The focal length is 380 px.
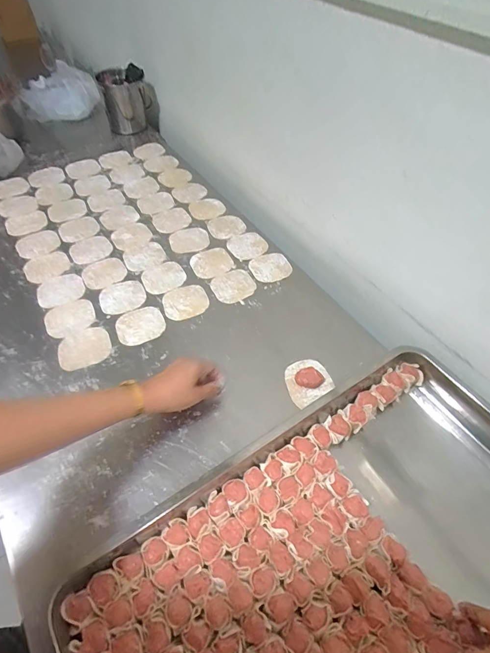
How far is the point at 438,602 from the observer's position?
407 mm

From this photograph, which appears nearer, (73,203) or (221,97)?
(73,203)

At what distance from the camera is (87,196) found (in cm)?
90.8

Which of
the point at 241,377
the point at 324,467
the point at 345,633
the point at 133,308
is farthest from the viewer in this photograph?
the point at 133,308

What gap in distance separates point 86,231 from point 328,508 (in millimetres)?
708

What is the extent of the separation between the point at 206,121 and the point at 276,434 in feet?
3.050

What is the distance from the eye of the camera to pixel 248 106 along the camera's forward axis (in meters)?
1.061

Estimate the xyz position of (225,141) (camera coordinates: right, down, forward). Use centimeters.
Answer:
(-5.9, -55.2, 113.2)

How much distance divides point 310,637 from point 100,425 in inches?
12.26

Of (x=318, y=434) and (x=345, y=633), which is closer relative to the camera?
(x=345, y=633)

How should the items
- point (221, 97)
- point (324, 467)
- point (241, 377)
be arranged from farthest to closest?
1. point (221, 97)
2. point (241, 377)
3. point (324, 467)

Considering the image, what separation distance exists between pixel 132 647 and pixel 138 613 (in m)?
0.027

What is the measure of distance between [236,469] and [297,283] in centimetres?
38.3

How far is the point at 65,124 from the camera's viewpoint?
120.9 cm

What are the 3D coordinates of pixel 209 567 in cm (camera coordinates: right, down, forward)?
(-3.9, 26.9, 42.4)

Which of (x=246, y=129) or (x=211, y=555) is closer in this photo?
(x=211, y=555)

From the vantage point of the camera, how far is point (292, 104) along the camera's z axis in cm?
102.2

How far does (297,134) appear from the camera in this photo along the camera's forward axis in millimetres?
1074

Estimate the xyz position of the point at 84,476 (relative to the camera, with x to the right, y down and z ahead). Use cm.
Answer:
(-21.4, 20.1, 50.7)

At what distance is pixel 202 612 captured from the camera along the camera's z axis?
0.400m

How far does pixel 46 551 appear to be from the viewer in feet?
1.487

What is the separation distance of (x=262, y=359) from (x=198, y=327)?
124 mm

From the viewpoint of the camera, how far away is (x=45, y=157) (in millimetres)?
973
